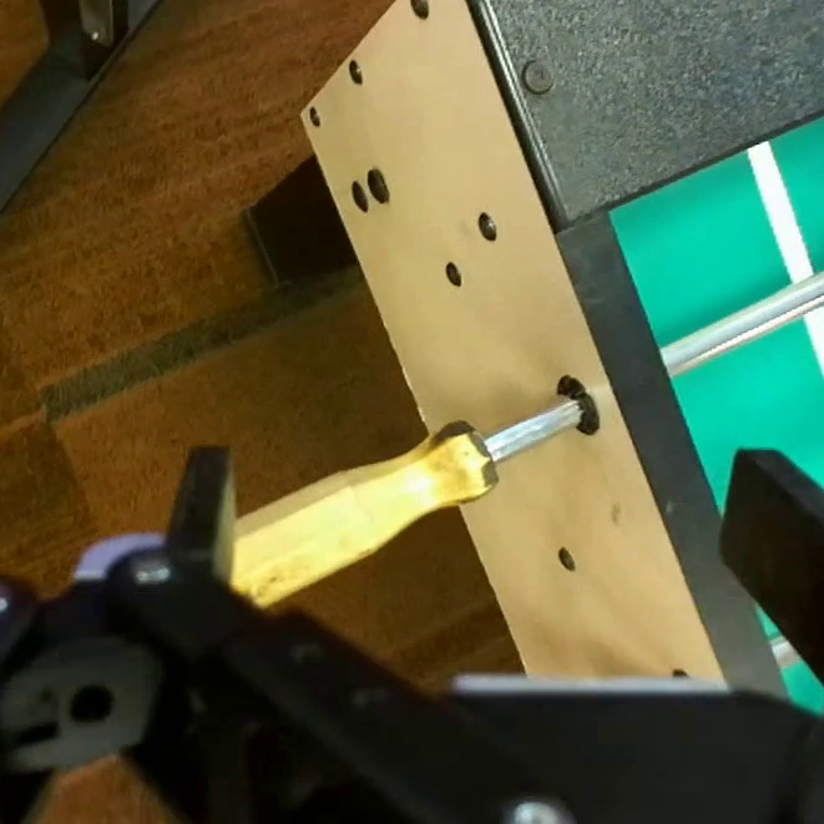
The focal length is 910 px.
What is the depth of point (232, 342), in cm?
126.6
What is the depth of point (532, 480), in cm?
50.7
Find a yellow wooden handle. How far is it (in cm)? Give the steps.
Location: (328, 522)
Edge pixels: (340, 474), (375, 549)
Size in the image = sqrt((375 - 340)^2 + (549 - 474)^2) = 83 px
True size ≈ 3.4 cm
Distance = focal length * true size / size in the image = 910 * 3.4 / 83 = 37.3 cm
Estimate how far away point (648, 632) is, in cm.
44.5
